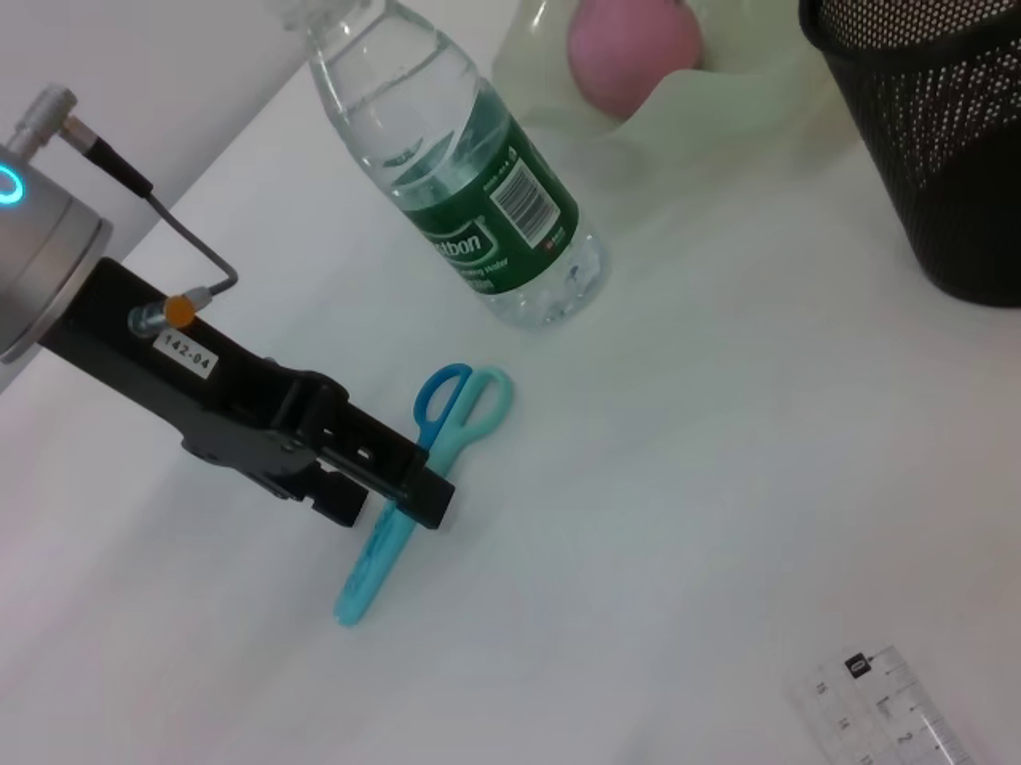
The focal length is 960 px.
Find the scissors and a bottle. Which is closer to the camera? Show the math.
Scissors: pixel (449, 434), depth ≈ 40.6 cm
Bottle: pixel (423, 123), depth ≈ 35.4 cm
Depths: 35.4 < 40.6
Closer to the camera: bottle
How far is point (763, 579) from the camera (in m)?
0.29
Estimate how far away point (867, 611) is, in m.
0.27
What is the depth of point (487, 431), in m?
0.40
